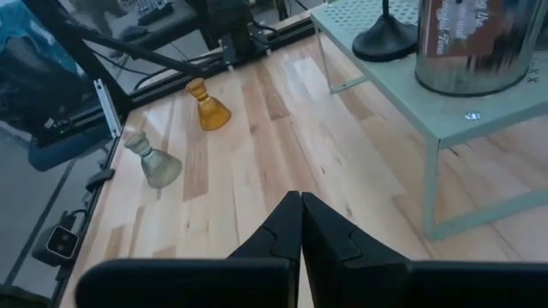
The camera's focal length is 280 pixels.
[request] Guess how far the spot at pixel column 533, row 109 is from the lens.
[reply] I'd say 0.185 m.
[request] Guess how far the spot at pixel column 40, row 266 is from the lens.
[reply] I'd say 0.410 m.
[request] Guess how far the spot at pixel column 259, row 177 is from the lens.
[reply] I'd say 0.427 m.
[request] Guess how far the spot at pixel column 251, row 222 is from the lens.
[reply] I'd say 0.374 m.
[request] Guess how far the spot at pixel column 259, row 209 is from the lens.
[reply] I'd say 0.386 m.
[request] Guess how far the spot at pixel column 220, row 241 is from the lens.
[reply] I'd say 0.369 m.
